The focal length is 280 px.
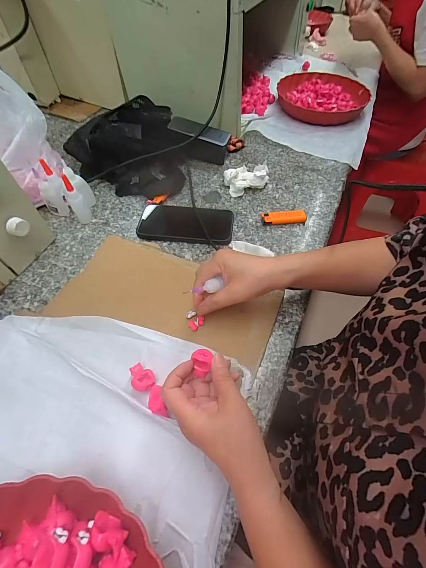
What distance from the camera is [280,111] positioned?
744 mm

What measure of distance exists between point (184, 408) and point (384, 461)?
0.538ft

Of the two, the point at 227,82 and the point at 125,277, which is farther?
the point at 227,82

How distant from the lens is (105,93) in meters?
0.781

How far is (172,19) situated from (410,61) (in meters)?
0.685

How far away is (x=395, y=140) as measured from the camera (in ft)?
3.014

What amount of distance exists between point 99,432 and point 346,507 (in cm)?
24.3

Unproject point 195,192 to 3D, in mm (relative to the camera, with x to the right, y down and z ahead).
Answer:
(-32, -190, 563)

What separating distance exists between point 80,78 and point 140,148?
416mm

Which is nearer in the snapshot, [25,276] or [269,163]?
[25,276]

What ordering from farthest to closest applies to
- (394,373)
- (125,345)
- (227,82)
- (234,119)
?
(234,119) → (227,82) → (125,345) → (394,373)

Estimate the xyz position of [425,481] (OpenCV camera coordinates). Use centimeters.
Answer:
(12.6, 11.6, 16.0)

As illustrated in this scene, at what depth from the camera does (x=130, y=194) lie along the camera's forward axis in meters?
0.557

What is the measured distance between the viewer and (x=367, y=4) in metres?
0.833

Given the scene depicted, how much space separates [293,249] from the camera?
18.23 inches

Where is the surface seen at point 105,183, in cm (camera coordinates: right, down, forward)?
(-21.6, -21.0, 58.3)

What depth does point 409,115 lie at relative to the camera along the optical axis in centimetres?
87.1

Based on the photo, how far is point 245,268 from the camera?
0.328 metres

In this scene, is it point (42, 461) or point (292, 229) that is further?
point (292, 229)

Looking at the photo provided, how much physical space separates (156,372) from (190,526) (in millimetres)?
148

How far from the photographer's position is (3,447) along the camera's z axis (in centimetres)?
30.7

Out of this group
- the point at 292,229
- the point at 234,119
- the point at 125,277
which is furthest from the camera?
the point at 234,119

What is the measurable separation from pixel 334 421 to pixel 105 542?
0.215m
